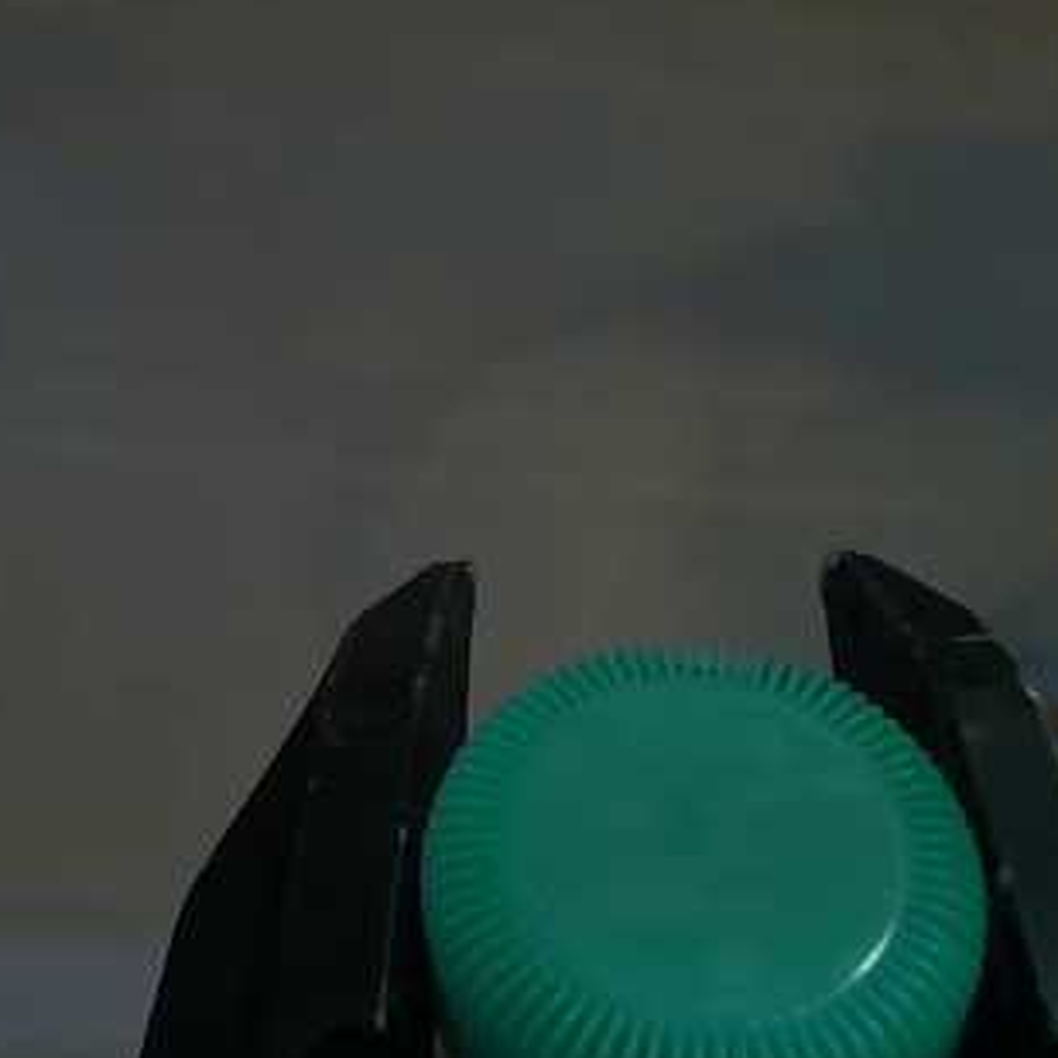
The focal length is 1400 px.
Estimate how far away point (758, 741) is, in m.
0.074
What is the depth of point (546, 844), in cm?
7.0
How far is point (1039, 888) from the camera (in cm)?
7.1
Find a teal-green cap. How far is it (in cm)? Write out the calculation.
Location: (696, 933)
Opposite edges: (425, 923), (972, 990)
Size in pixels = √((972 − 425)² + (990 − 923)²) = 551 px
Real size ≈ 2.7 cm
Depth = focal length × real size ÷ size in pixels = 1400 × 2.7 ÷ 551 = 6.9 cm
